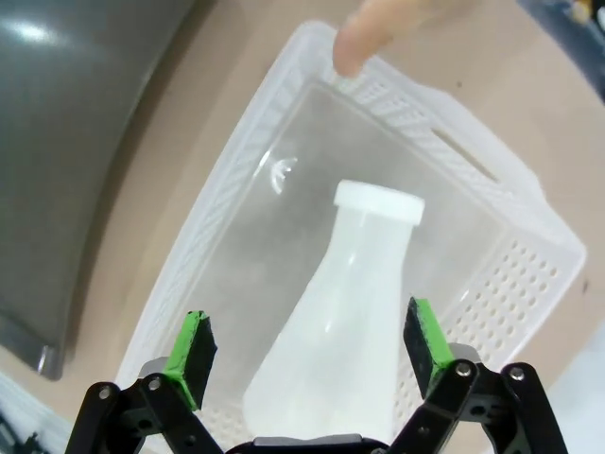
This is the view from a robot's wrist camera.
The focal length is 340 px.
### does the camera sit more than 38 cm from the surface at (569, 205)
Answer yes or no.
No

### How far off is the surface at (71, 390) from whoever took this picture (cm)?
Approximately 28.5 cm.

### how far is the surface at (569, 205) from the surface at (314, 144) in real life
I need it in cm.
About 22.3 cm apart.

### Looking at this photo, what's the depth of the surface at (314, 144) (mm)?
The depth is 216 mm.

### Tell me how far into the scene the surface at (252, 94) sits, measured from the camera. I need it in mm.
Around 206 mm.

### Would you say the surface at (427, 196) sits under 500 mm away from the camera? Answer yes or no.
Yes

